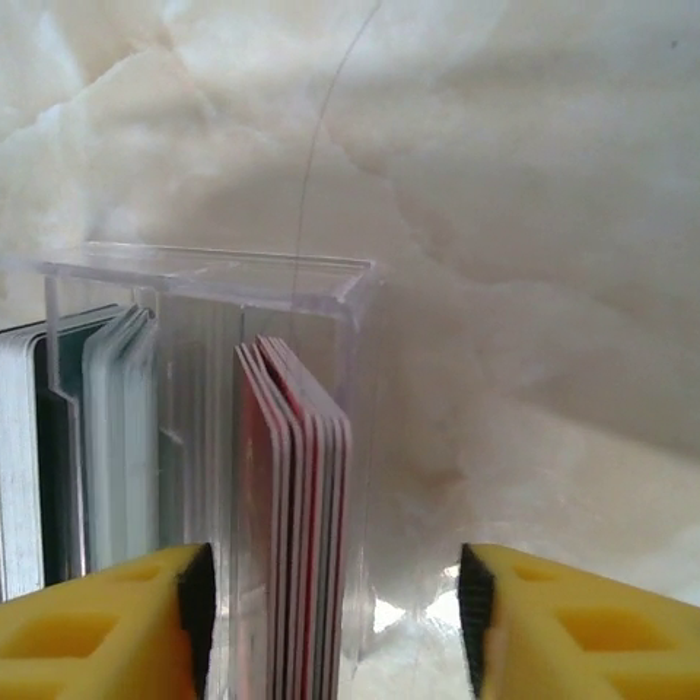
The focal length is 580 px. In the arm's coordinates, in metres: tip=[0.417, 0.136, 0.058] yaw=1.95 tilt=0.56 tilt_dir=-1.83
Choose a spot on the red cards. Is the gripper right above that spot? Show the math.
Red cards: pixel (290, 511)
Where the gripper would land: (425, 485)
Offset right in the image ≈ -0.011 m
Offset up in the image ≈ 0.008 m (as if seen from straight overhead; perspective puts the point's pixel below the landing spot)
Image right, in the arm's axes = (cos(yaw), sin(yaw)) = (cos(1.95), sin(1.95)) = (-0.370, 0.929)
Image up, in the arm's axes = (-sin(yaw), cos(yaw)) = (-0.929, -0.370)
Move = offset right × image right + offset up × image up = -0.011 × (-0.370, 0.929) + 0.008 × (-0.929, -0.370) = (-0.003, -0.013) m
New position = tip + move = (0.417, 0.136) + (-0.003, -0.013) = (0.414, 0.123) m
Distance to move = √((-0.003)² + (-0.013)²) = 0.013 m
Lined up (within 0.02 m)? 0.013 < 0.02, so yes
